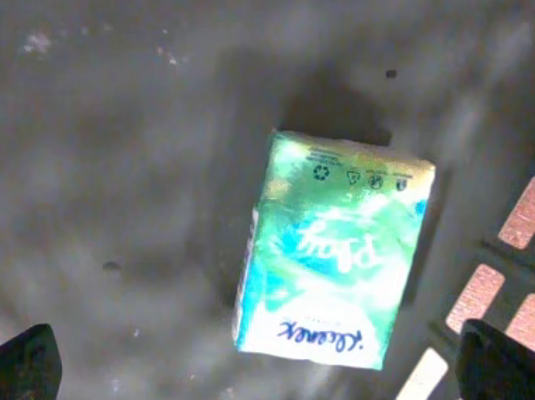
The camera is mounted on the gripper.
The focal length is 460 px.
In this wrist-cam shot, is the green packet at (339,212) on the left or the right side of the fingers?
Right.
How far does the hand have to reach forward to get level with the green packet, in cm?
About 5.2 cm.
